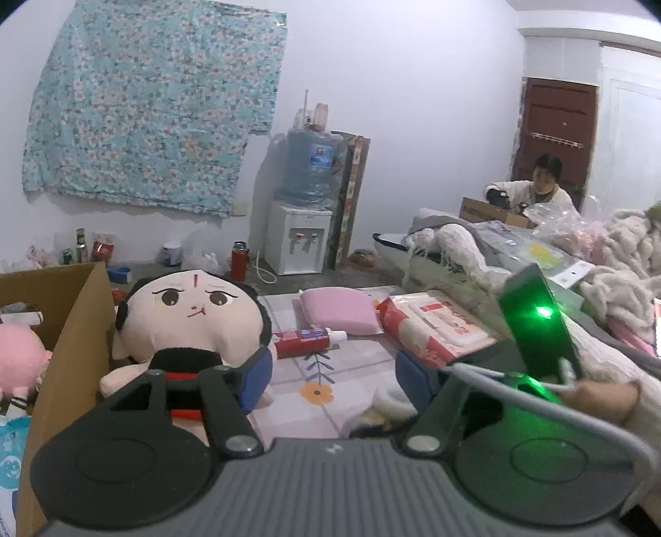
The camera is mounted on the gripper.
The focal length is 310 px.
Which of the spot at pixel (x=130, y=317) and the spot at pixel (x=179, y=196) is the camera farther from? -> The spot at pixel (x=179, y=196).
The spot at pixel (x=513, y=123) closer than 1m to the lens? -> No.
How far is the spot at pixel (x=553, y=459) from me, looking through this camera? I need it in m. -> 0.05m.
